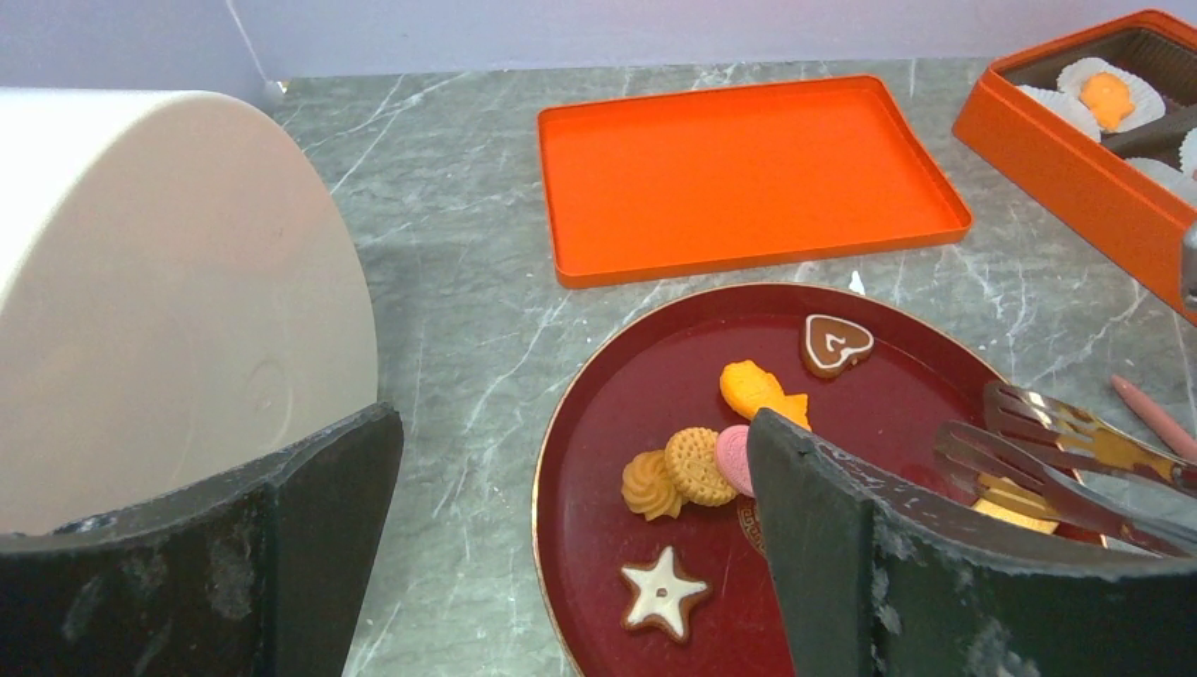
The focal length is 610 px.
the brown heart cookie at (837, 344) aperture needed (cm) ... 4
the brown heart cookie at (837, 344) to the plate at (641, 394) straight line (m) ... 0.13
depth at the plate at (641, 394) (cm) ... 40
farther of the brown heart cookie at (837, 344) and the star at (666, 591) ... brown heart cookie
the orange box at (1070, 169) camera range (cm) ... 45
